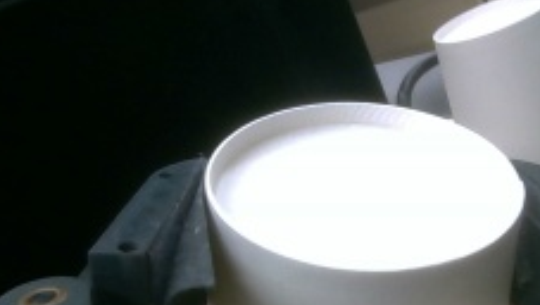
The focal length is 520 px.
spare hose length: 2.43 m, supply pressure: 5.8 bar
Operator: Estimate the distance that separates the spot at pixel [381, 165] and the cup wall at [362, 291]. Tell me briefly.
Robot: I get 3.1 cm.
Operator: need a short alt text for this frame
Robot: White round container between dark gripper jaws
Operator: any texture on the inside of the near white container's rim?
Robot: Yes, there are faint fine ridges along the inside of the far rim.
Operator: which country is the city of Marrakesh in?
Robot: Morocco
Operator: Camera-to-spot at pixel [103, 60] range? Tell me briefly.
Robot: It's about 143.0 cm away.
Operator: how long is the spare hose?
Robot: 2.43 m
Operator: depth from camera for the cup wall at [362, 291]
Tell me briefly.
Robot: About 7.1 cm.
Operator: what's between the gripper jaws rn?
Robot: A round white container
